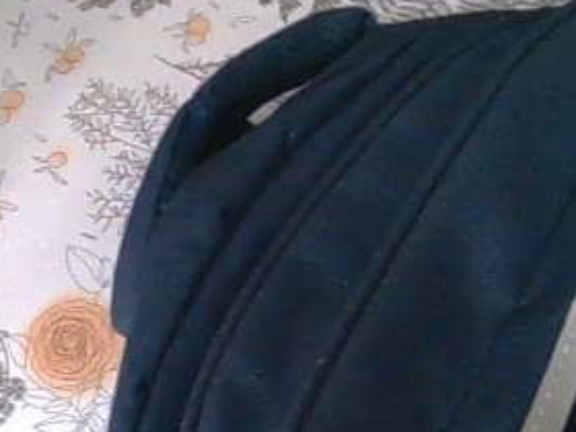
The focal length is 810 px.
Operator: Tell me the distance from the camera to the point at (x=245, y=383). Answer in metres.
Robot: 0.224 m
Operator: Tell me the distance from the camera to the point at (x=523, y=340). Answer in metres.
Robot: 0.217 m
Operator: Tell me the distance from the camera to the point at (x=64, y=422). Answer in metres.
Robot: 0.299 m
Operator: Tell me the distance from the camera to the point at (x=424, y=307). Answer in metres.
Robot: 0.221 m
